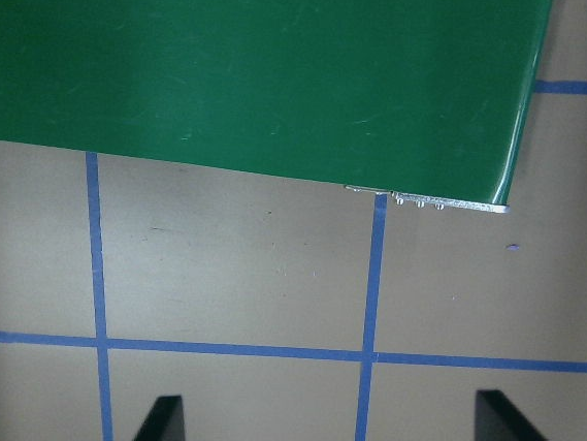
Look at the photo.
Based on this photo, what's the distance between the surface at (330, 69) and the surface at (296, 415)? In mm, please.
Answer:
I get 320 mm.
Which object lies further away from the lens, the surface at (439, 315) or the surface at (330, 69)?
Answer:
The more distant is the surface at (439, 315).
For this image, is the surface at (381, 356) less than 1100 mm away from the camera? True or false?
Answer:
True.
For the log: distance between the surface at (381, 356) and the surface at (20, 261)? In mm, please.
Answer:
Best guess: 338 mm.
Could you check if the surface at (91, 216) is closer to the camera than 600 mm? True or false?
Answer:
True.
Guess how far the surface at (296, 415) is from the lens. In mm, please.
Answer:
I'd say 455 mm.
